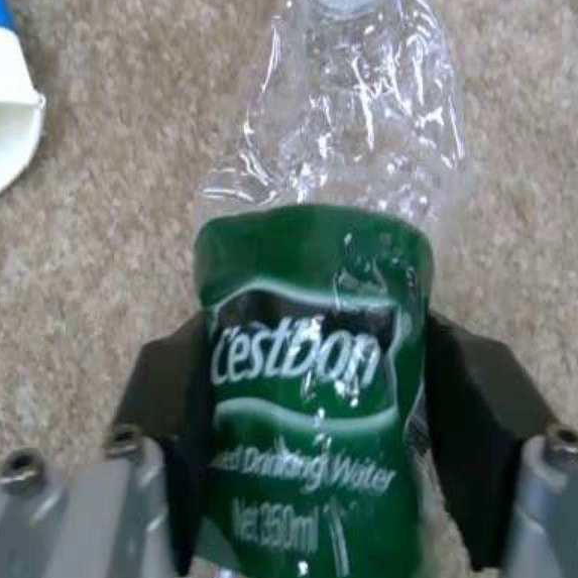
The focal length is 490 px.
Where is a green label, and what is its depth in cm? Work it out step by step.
Position in the image: (313, 289)
Edges: (216, 403), (422, 401)
Apparent span = √((422 - 216)² + (403 - 401)²) = 206 px
Physical span ≈ 4.5 cm
Distance from the camera = focal length · physical span / apparent span = 490 · 4.5 / 206 = 10.7 cm
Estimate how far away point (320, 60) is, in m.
0.130
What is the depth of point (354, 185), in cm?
12.5
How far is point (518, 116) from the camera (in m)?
0.150
